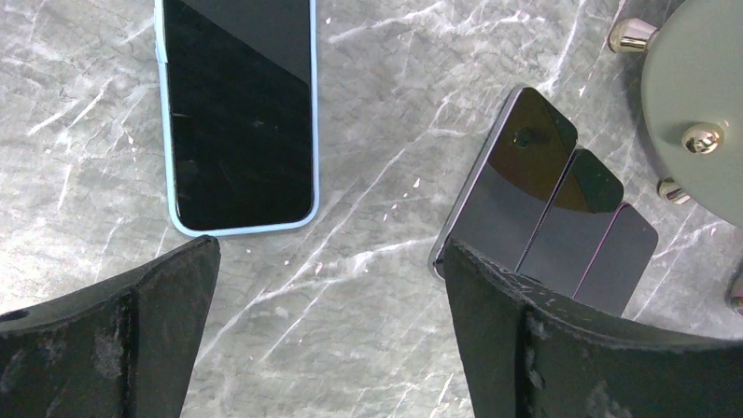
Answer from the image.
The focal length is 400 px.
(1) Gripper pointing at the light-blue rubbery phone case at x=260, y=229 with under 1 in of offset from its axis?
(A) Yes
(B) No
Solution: B
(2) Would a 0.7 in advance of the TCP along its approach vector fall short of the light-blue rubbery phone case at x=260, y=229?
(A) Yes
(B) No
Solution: A
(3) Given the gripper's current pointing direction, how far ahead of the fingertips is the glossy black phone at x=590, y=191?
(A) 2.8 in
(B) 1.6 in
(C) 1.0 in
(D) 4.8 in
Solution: D
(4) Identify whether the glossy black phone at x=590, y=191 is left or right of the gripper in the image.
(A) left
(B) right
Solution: B
